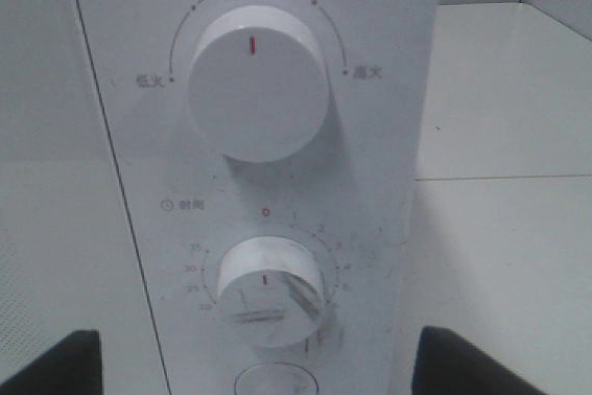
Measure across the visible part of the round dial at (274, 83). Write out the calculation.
Real span ~ 3.4 cm
Edge pixels: (188, 83), (328, 83)
Span in the image = 328 - 188 = 140 px
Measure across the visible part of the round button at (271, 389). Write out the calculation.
Real span ~ 3.5 cm
Edge pixels: (235, 389), (317, 389)
Span in the image = 317 - 235 = 82 px
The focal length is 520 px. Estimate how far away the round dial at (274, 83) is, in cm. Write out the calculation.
Distance = focal length * real span / span in the image = 520 * 3.4 / 140 = 12.6 cm
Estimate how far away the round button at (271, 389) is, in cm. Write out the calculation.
Distance = focal length * real span / span in the image = 520 * 3.5 / 82 = 22.2 cm
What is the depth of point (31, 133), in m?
0.158
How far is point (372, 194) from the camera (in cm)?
16.5
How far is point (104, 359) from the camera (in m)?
0.215
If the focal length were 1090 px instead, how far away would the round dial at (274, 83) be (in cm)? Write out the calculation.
Distance = focal length * real span / span in the image = 1090 * 3.4 / 140 = 26.5 cm
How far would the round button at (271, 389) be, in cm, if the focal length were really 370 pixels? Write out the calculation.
Distance = focal length * real span / span in the image = 370 * 3.5 / 82 = 15.8 cm
